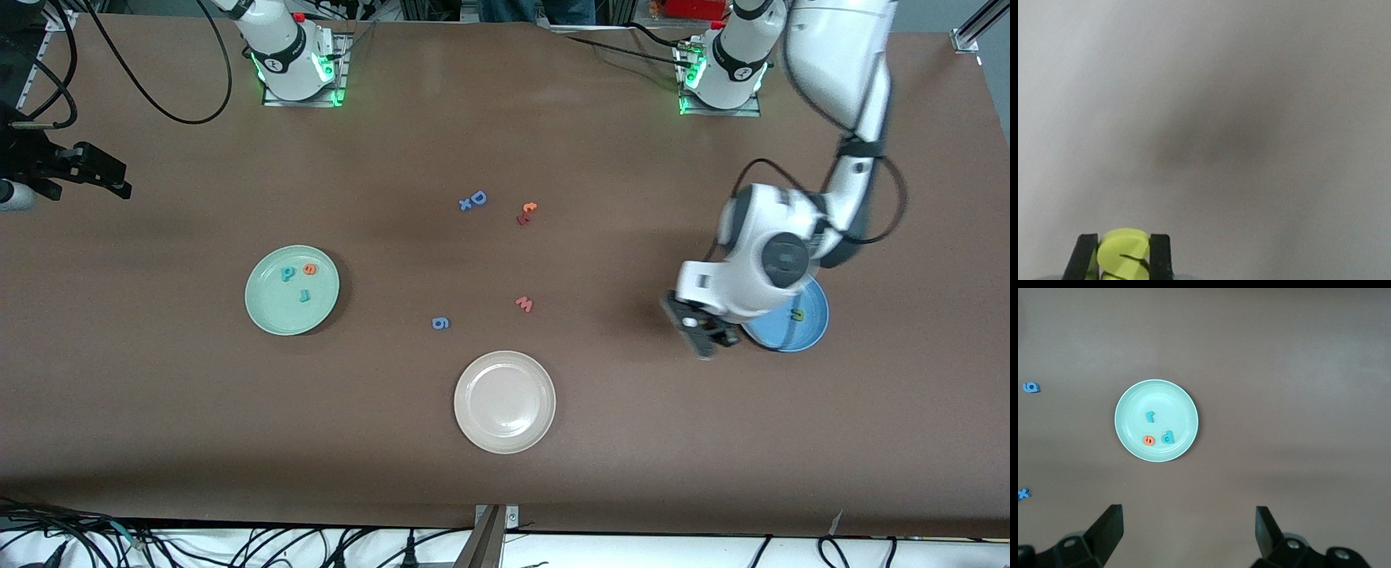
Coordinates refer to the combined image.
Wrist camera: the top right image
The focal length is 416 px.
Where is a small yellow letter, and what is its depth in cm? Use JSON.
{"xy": [1121, 265], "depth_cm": 14.2}
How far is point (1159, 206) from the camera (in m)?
0.257
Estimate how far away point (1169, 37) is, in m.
0.244
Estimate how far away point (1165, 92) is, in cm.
24.8
